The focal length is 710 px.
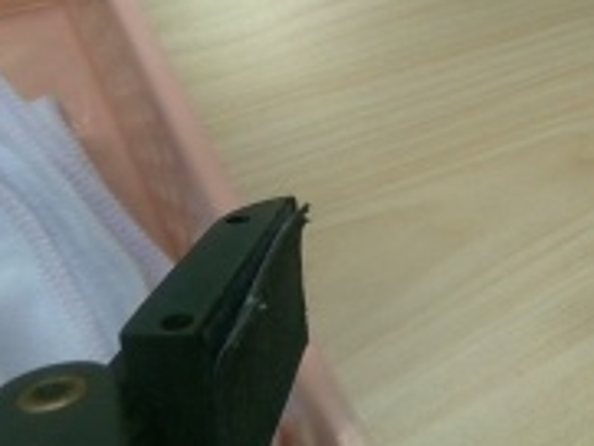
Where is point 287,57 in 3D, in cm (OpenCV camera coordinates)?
(-0.3, -6.7, 29.3)

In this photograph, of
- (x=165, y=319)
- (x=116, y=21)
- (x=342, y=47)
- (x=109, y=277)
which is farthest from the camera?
(x=342, y=47)

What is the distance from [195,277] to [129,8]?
0.375 ft

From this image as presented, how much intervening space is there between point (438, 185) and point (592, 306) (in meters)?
0.070

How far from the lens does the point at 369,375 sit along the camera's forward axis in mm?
216

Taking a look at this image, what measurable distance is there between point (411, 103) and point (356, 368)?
114 mm

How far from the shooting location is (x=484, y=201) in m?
0.250

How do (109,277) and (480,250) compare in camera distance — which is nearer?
(109,277)

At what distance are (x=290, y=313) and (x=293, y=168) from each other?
0.168m

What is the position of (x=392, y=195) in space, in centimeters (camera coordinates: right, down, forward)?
(3.4, -1.0, 25.3)

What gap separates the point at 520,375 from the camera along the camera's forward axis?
0.698 ft

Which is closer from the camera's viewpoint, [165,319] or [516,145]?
[165,319]

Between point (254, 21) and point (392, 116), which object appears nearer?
point (392, 116)

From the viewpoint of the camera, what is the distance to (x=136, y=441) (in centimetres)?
7.4

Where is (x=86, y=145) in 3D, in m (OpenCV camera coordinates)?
(-0.070, -0.027, 0.263)

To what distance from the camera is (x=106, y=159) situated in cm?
25.8

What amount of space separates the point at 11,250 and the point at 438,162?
14.0cm

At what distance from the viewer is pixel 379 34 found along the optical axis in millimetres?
301

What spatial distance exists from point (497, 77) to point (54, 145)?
0.168 metres

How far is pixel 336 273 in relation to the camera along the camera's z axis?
9.27 inches

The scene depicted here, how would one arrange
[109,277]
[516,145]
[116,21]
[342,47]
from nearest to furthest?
[116,21] < [109,277] < [516,145] < [342,47]

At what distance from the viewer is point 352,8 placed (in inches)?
12.23

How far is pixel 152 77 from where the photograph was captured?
16.5 cm
